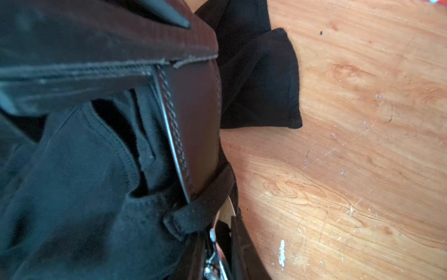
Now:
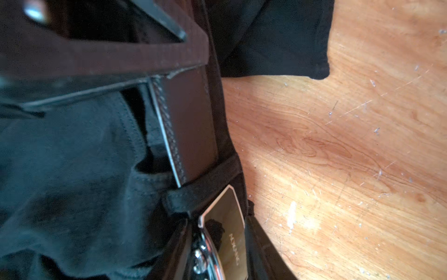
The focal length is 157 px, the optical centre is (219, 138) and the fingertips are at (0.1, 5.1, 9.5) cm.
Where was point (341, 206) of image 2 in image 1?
[323, 242]
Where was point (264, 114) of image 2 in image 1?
[251, 162]
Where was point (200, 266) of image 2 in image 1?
out of view
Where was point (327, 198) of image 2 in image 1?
[311, 235]
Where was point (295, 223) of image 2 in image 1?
[285, 261]
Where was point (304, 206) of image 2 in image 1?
[292, 244]
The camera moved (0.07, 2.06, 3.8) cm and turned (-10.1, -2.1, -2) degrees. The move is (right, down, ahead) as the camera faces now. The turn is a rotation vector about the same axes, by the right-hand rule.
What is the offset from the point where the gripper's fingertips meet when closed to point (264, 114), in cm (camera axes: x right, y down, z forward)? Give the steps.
Same point in image 1: (251, 162)
Lens distortion: small, but non-square pixels can throw off triangulation
Estimated depth ≈ 18.0 cm
Right of the camera ≈ 5.1 cm
Down from the camera ≈ -2.5 cm
From the fingertips = (right, down, depth) - fingertips = (5.1, -2.5, 18.0) - (0.1, 5.1, 9.5) = (5.0, -7.6, 8.5) cm
Would the fingertips close on that exact spot? no
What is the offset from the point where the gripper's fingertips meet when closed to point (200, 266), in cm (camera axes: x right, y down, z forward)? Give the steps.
Same point in image 1: out of view, so can't triangulate
Estimated depth ≈ 8.2 cm
Right of the camera ≈ -1.0 cm
Down from the camera ≈ 6.3 cm
From the fingertips = (right, down, depth) - fingertips = (-1.0, 6.3, 8.2) - (0.1, 5.1, 9.5) = (-1.1, 1.2, -1.3) cm
Would the fingertips close on that exact spot? yes
